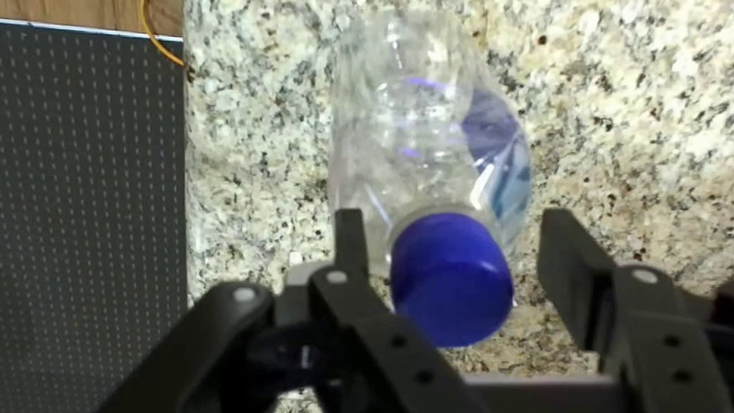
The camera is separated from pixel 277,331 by 11.5 centimetres.
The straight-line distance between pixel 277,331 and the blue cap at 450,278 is 4.6 centimetres.
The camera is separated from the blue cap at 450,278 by 14.1 centimetres.
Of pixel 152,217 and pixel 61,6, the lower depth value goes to pixel 61,6.
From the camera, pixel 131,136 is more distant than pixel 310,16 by 94.2 centimetres.
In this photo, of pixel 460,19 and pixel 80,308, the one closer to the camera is pixel 460,19.
